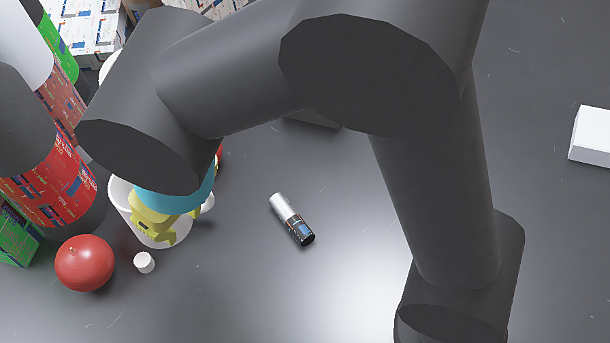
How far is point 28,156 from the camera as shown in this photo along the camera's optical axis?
0.68 metres

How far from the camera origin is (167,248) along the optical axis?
2.658ft

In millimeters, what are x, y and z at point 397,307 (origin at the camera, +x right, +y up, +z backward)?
(96, -142, -711)

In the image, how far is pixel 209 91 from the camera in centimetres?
38.6

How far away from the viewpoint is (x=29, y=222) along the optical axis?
2.634 ft

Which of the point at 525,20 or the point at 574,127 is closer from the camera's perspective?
the point at 574,127

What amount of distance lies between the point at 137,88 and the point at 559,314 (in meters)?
0.52

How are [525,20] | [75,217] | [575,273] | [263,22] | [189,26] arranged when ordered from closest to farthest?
[263,22]
[189,26]
[575,273]
[75,217]
[525,20]

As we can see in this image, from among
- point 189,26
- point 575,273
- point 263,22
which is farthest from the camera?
point 575,273

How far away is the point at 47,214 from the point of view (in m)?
0.77

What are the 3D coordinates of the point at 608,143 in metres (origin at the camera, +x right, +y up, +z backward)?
(0.346, 0.031, -0.780)

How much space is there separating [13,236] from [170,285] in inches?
7.34

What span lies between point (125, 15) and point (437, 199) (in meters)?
0.72

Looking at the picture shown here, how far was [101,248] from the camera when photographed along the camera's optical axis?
763mm

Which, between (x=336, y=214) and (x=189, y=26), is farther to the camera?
(x=336, y=214)

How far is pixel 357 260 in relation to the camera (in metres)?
0.78

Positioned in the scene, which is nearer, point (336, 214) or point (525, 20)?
point (336, 214)

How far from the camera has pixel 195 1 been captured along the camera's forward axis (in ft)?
3.00

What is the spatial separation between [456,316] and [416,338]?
0.555ft

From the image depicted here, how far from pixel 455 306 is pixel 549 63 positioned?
0.49 m

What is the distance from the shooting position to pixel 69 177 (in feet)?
2.46

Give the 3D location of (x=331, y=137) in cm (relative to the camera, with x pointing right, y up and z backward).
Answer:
(3.3, 4.3, -86.6)

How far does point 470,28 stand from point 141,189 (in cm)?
32.0
